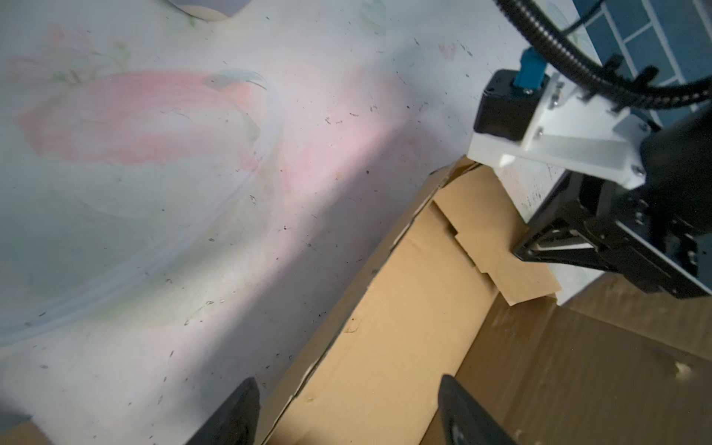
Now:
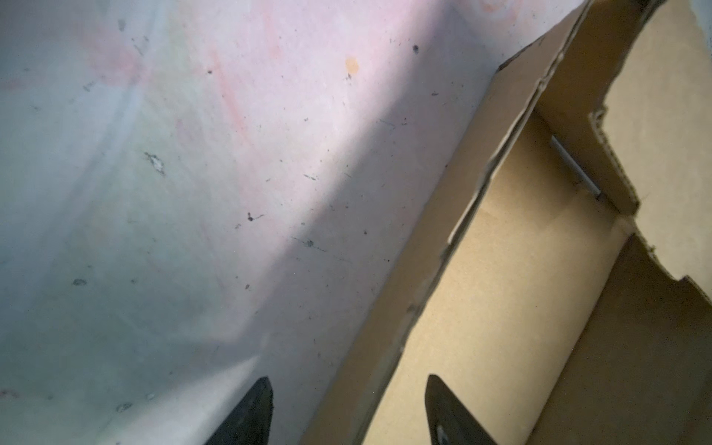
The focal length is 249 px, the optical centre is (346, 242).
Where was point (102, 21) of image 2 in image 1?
[249, 151]
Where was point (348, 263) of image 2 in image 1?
[326, 259]
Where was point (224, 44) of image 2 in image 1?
[289, 162]
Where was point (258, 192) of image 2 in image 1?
[290, 218]
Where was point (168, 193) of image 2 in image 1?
[254, 212]
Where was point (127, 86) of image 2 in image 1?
[251, 172]
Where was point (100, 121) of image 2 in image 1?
[238, 182]
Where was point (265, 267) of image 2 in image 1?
[287, 252]
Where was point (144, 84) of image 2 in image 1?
[257, 172]
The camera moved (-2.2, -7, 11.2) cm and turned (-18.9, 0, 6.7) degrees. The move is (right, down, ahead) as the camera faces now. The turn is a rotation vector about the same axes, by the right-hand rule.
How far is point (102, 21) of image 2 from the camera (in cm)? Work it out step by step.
Same point in image 1: (249, 151)
Lens distortion: small, but non-square pixels can throw off triangulation
Depth by eye ≈ 8.2 cm
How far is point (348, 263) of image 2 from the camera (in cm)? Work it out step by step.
Same point in image 1: (326, 259)
Lens distortion: small
Corrected for the turn = (326, 259) rotated by (18.9, 0, -6.7) degrees = (323, 178)
Disparity in y = 178 - 263 = -85 px
Pixels from centre = 178 - 242 = -64 px
Depth = (focal length × move down - pixels from centre × move ahead) / disparity = (249 × (-7) - (-64) × 11.2) / (-85) = (-1743 - (-716.8)) / (-85) = -1026.2 / (-85) = 12.1 cm
